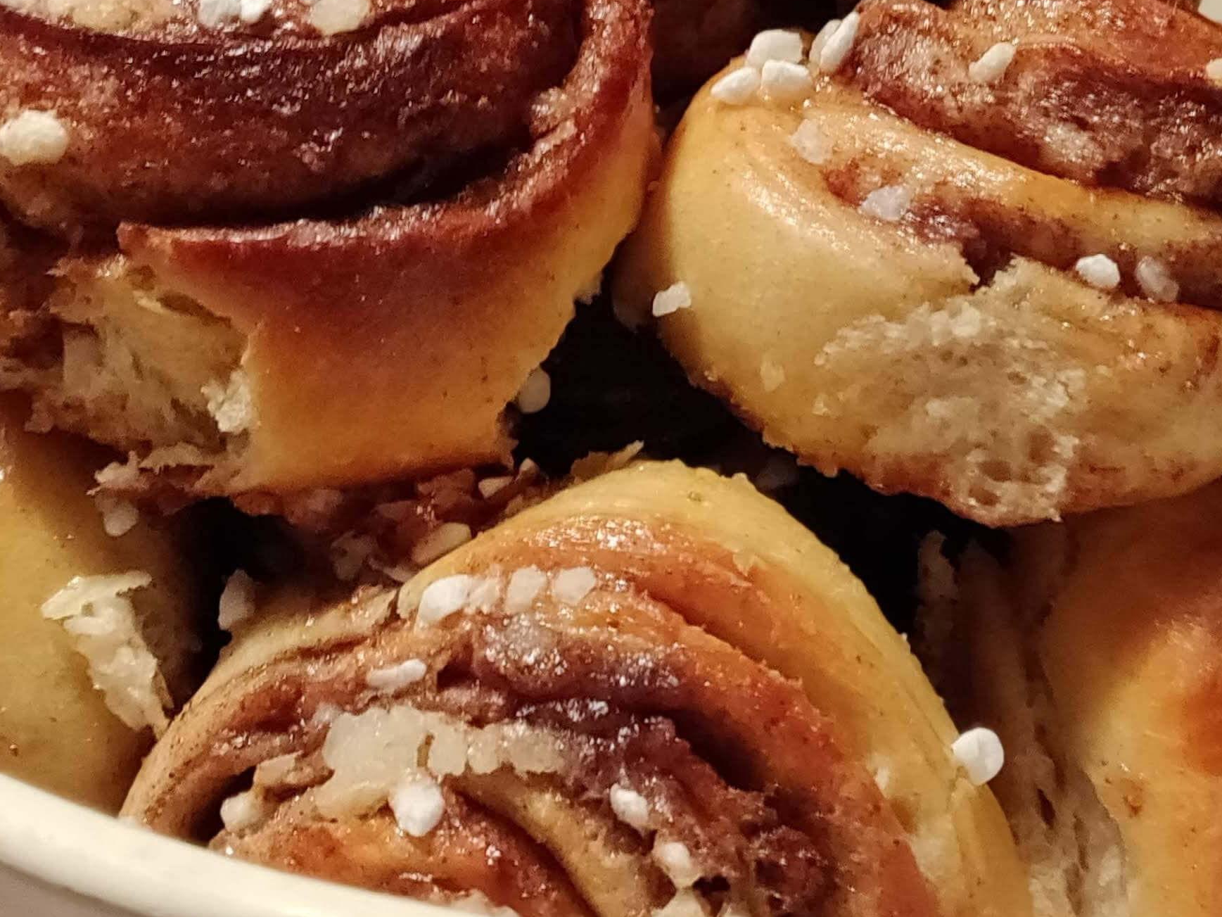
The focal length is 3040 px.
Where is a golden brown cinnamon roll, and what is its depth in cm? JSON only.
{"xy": [611, 744], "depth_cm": 27.8}
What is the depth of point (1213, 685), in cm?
30.0
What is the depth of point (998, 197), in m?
0.296
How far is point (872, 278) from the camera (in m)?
0.295
